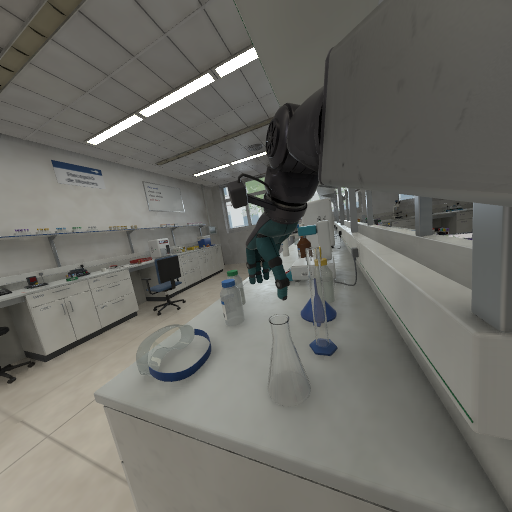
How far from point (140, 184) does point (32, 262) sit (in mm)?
2472

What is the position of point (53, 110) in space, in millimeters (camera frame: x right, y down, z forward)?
(-2465, -1771, 2243)

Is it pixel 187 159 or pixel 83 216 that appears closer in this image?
pixel 83 216

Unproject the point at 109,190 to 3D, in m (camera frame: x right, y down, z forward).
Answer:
(-2.921, -1.306, 3.674)

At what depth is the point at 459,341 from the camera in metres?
0.174

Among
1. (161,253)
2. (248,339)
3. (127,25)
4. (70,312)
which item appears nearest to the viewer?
(248,339)

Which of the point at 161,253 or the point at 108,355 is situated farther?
the point at 161,253

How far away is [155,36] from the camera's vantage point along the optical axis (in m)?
1.616

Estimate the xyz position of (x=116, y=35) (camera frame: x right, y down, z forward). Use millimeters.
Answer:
(-1184, -1872, 1564)

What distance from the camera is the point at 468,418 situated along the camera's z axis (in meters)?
0.172

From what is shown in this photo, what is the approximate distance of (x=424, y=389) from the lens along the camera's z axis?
12.41 inches

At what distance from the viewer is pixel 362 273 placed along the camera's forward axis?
3.146 ft

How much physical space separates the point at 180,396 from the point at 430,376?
47.0 cm

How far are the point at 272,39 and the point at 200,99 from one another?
274.8 centimetres

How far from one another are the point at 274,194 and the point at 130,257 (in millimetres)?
4514

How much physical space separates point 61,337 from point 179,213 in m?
3.769

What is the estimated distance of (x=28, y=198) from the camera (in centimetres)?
266.6

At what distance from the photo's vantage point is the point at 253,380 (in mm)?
390

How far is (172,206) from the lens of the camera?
16.784 ft

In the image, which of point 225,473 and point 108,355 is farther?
point 108,355

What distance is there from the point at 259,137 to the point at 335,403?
14.126ft

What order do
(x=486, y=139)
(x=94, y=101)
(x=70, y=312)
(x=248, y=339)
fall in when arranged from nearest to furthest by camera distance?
(x=486, y=139) → (x=248, y=339) → (x=94, y=101) → (x=70, y=312)

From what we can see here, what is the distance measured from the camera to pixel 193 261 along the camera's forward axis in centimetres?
472.5
